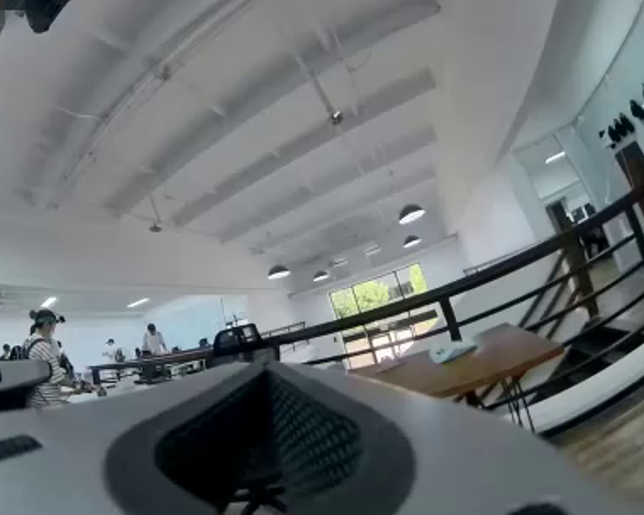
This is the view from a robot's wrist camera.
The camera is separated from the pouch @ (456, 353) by 1.0 meters.
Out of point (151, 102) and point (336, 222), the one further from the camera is point (336, 222).
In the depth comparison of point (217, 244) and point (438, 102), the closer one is point (438, 102).
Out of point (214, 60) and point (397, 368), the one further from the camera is point (214, 60).
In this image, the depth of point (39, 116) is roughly 1.4 meters.
